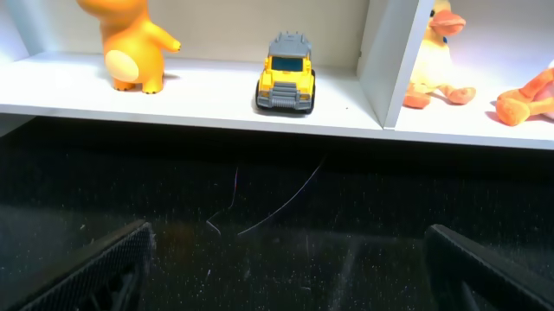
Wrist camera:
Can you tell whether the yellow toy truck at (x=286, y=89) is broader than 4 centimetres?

yes

